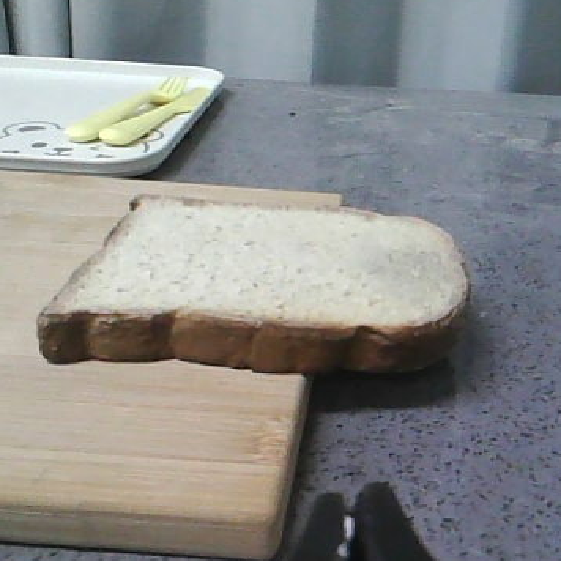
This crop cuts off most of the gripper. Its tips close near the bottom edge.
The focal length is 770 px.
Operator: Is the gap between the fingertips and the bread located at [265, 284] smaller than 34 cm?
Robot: Yes
